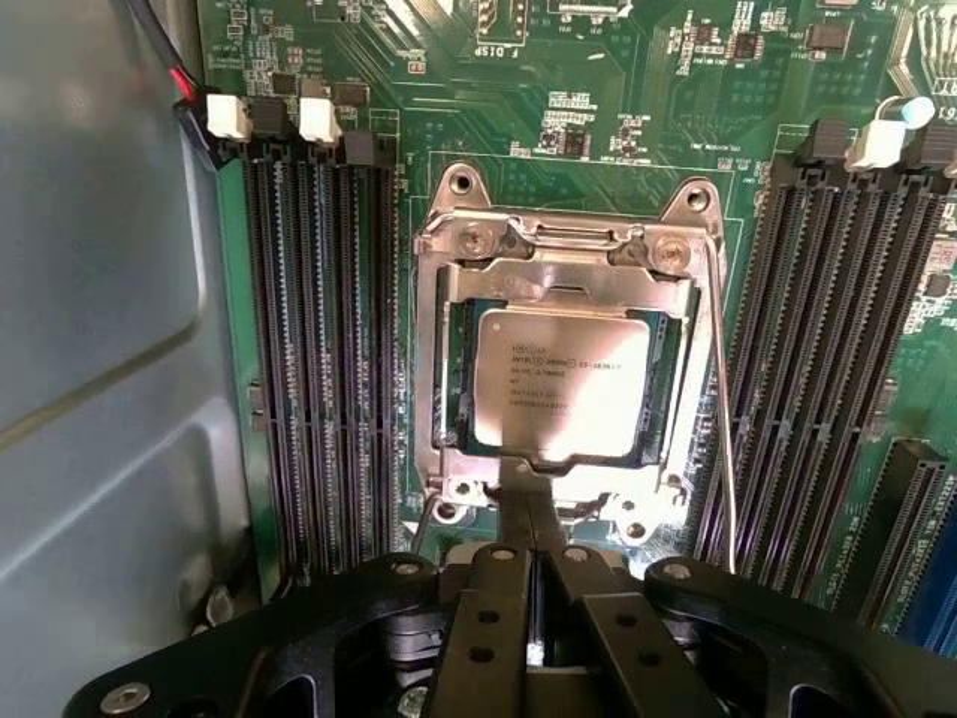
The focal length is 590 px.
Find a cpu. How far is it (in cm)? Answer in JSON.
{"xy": [565, 383], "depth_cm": 15.0}
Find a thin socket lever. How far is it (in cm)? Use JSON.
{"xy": [727, 453], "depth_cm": 15.8}
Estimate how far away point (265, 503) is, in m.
0.183
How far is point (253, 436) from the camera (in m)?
0.173
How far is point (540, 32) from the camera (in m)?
0.129
